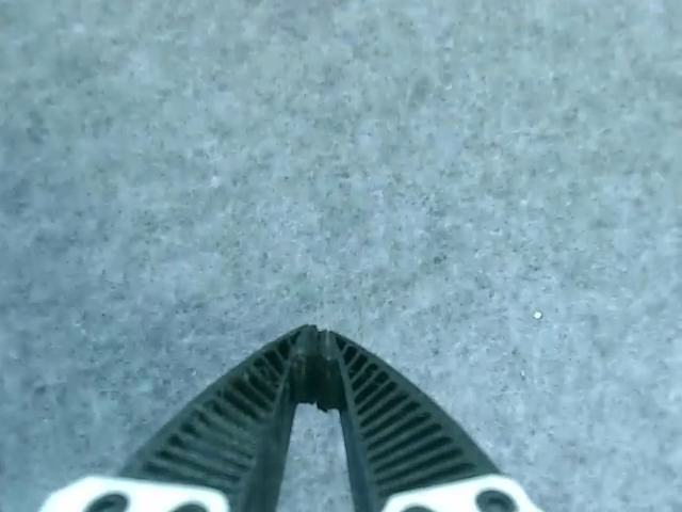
Less than 40 cm from the camera: is that where the surface at <64, 22> is?
(A) Yes
(B) No
(A) Yes
Please tell me the depth of the surface at <367, 260> as seen from the camera.
(A) 21.1 cm
(B) 14.4 cm
(C) 9.8 cm
(D) 6.7 cm
(B) 14.4 cm
Tell me how far it is between the surface at <281, 173> and the surface at <64, 22>.
(A) 4.1 cm
(B) 8.9 cm
(B) 8.9 cm
